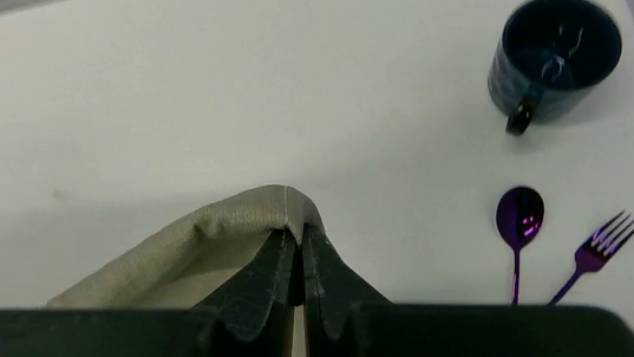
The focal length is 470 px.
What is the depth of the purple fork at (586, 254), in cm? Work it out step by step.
Actual size ≈ 2.4 cm
Endpoints: (579, 247), (600, 269)
Size in the image = sqrt((600 - 579)^2 + (269 - 247)^2) = 30 px
Depth = focal length * actual size / size in the image = 470 * 2.4 / 30 = 37.6 cm
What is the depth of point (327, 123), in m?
0.469
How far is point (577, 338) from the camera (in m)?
0.032
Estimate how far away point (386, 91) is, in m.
0.468
